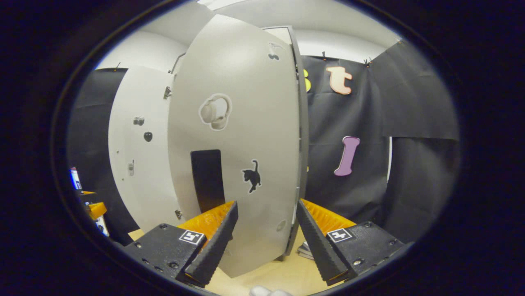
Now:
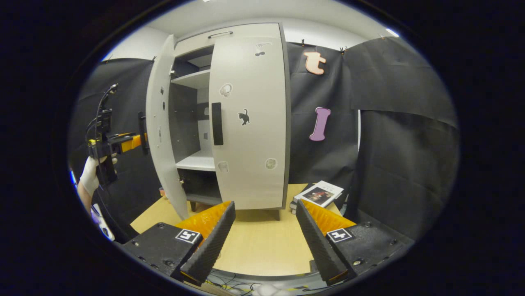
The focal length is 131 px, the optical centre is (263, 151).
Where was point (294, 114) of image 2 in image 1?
[317, 145]
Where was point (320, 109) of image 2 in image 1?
[348, 139]
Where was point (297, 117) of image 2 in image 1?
[322, 149]
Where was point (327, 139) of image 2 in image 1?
[353, 173]
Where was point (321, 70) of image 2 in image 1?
[348, 89]
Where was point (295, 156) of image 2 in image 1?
[315, 192]
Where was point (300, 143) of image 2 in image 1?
[322, 179]
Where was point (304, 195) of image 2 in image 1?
hidden
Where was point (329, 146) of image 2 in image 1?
[355, 181]
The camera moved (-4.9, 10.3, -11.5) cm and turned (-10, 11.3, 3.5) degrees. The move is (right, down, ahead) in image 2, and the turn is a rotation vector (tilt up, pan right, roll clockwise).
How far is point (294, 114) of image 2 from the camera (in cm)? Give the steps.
In image 1: (317, 145)
Lens distortion: too large to triangulate
Depth ≈ 90.4 cm
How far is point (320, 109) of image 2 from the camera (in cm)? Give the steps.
In image 1: (348, 139)
Lens distortion: too large to triangulate
Depth ≈ 86.8 cm
